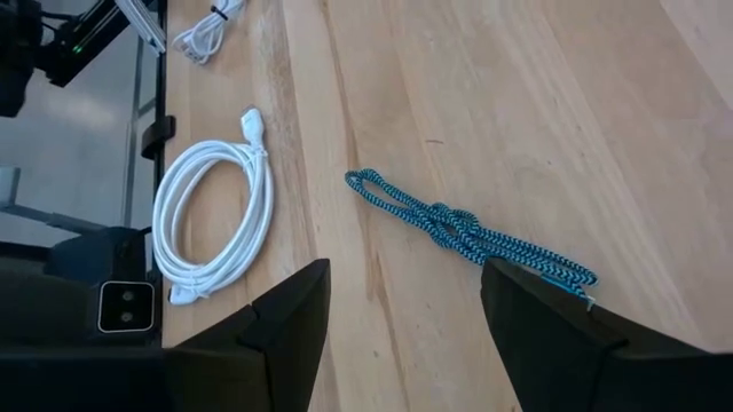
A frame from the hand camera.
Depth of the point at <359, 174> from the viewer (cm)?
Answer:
I'd estimate 25.0 centimeters.
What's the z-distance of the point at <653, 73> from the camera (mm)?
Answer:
183 millimeters or so.
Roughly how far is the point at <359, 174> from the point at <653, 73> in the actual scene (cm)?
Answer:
roughly 16.8 centimeters
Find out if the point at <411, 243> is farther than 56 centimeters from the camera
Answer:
No
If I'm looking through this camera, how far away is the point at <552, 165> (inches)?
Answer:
About 7.8 inches.
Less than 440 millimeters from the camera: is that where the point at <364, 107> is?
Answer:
Yes
